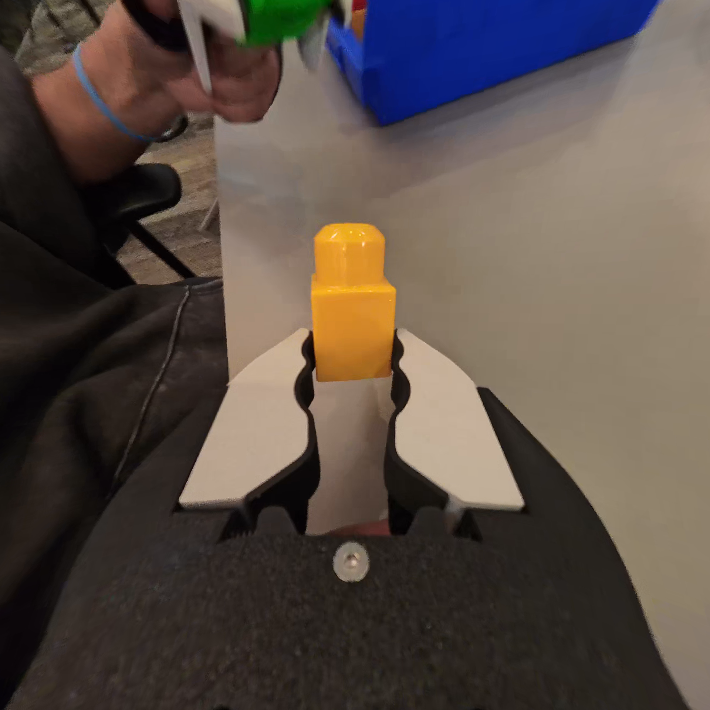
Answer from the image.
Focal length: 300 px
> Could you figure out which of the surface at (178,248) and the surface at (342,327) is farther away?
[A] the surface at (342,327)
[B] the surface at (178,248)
[B]
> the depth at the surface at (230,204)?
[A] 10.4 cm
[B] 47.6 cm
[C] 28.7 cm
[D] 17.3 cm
[C]
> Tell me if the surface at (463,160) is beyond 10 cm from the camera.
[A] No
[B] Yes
[B]
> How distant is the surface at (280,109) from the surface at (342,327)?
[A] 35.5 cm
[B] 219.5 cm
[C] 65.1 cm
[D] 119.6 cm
[A]
